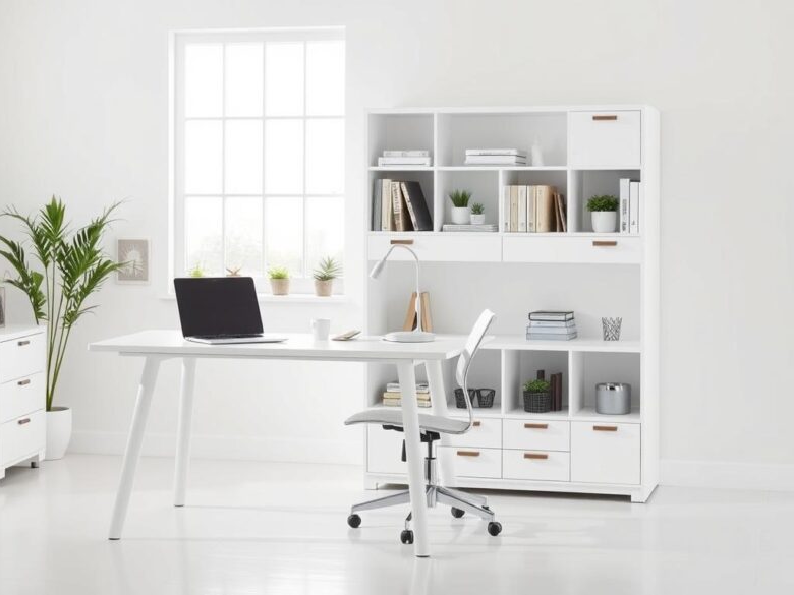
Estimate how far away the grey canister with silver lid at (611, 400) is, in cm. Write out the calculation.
Edges: (595, 398), (630, 398)
Actual span ≈ 17.2 cm
Span in the image = 630 − 595 = 35 px
Focal length ≈ 1240 px
Depth = focal length × actual span / span in the image = 1240 × 17.2 / 35 = 609.4 cm
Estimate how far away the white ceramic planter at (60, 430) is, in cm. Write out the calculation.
Edges: (60, 406), (57, 459)
Actual span ≈ 29.8 cm
Span in the image = √((60 − 57)² + (459 − 406)²) = 53 px
Depth = focal length × actual span / span in the image = 1240 × 29.8 / 53 = 697.2 cm
